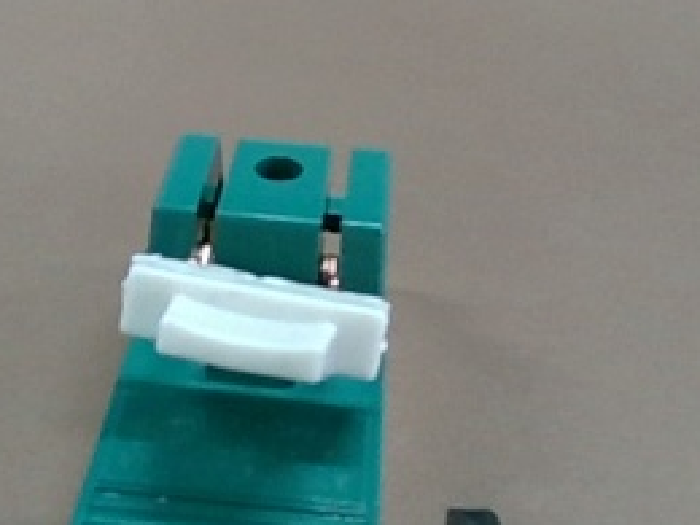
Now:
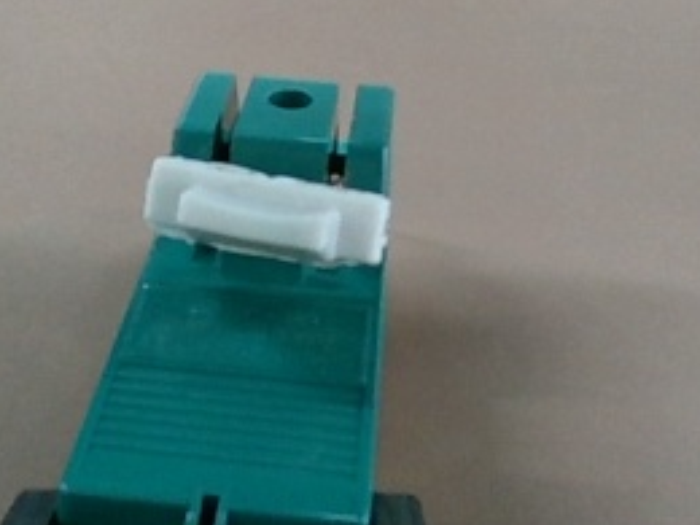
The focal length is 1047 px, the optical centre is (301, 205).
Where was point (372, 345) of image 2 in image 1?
[370, 461]
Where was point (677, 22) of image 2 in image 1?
[676, 31]
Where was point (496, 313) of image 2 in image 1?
[498, 381]
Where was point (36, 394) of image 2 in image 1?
[8, 493]
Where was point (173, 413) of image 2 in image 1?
out of view
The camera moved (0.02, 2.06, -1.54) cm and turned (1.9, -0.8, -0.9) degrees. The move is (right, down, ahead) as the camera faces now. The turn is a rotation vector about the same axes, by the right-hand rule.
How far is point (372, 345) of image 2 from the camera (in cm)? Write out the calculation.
In image 1: (370, 461)
Lens distortion: small
Without the rotation = (370, 461) rotated by (-1.9, 0.8, 0.9) degrees = (381, 500)
Shift in y = 500 - 345 = 155 px
Pixels from centre = 500 - 205 = 295 px
Depth = (focal length * move down - pixels from centre * move ahead) / shift = (1047 * 2.06 - 295 * (-1.54)) / 155 = (2156.82 - (-454.3)) / 155 = 2611.12 / 155 = 16.8 cm
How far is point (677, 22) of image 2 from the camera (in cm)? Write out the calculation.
In image 1: (676, 31)
Lens distortion: small
Without the rotation = (676, 31) rotated by (-1.9, 0.8, 0.9) degrees = (693, 72)
Shift in y = 72 - 22 = 50 px
Pixels from centre = 72 - 205 = -133 px
Depth = (focal length * move down - pixels from centre * move ahead) / shift = (1047 * 2.06 - (-133) * (-1.54)) / 50 = (2156.82 - 204.82) / 50 = 1952 / 50 = 39.0 cm
